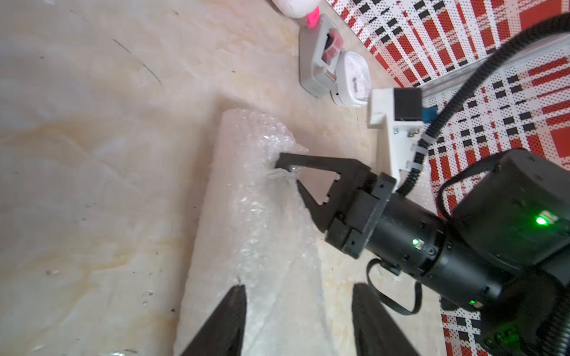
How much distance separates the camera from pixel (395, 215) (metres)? From the lens, pixel (395, 215) is about 0.191 m away.
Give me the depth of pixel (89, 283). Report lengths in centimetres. Measured from the camera, pixel (89, 283) is 17.4 cm away.
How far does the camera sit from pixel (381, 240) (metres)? Pixel (381, 240) appears at a camera distance of 0.193 m.
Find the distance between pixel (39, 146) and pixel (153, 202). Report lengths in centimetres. Measured point to point, pixel (39, 146) and pixel (153, 202) are 7.9 cm apart.
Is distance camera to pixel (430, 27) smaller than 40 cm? No.
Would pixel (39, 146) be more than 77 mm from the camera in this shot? Yes.
